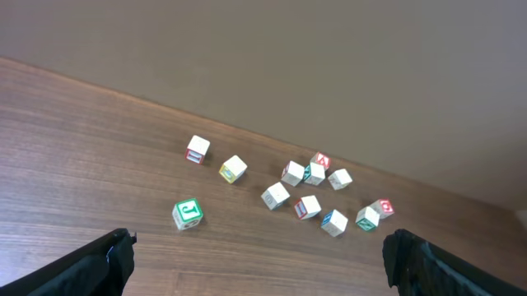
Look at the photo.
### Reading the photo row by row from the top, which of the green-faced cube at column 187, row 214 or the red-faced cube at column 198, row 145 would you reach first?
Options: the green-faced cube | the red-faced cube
the red-faced cube

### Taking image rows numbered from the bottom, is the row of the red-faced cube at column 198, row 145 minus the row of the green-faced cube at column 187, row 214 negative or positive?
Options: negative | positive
positive

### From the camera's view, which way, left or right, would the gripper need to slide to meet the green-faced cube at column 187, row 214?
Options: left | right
left

